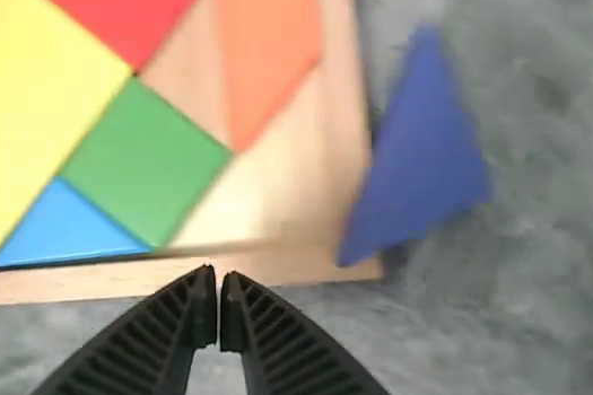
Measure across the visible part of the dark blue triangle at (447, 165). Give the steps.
True size ≈ 3.3 cm
Edge pixels: (375, 141), (487, 179)
Size in pixels = √((487 − 375)² + (179 − 141)²) = 118 px
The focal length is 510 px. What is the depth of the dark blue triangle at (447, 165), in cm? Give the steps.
Distance from the camera = focal length × true size / size in pixels = 510 × 3.3 / 118 = 14.3 cm
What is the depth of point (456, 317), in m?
0.147
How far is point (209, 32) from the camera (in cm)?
14.8
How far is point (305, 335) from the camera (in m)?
0.102
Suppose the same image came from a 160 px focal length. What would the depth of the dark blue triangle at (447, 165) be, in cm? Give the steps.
Distance from the camera = focal length × true size / size in pixels = 160 × 3.3 / 118 = 4.5 cm
